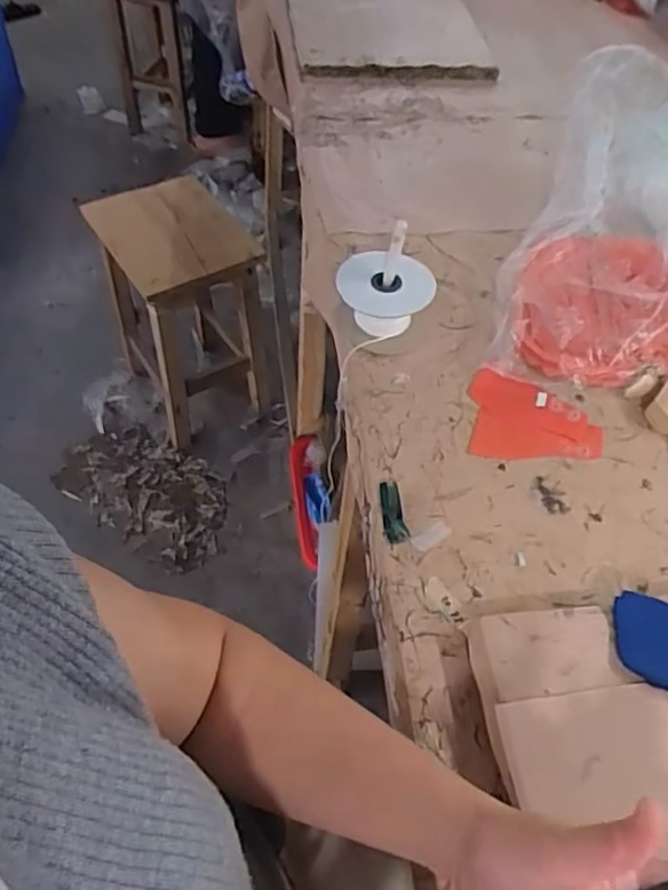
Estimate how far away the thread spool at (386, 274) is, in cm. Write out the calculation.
Endpoints: (355, 323), (428, 268)
Actual span ~ 8.9 cm
Apparent span = sqrt((428 - 355)**2 + (323 - 268)**2) = 91 px
Focal length ~ 680 px
Distance = focal length * actual span / apparent span = 680 * 8.9 / 91 = 66.5 cm
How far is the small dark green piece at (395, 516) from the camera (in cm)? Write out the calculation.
Endpoints: (384, 481), (399, 543)
Actual span ~ 5.1 cm
Apparent span = sqrt((399 - 384)**2 + (543 - 481)**2) = 64 px
Distance = focal length * actual span / apparent span = 680 * 5.1 / 64 = 54.2 cm
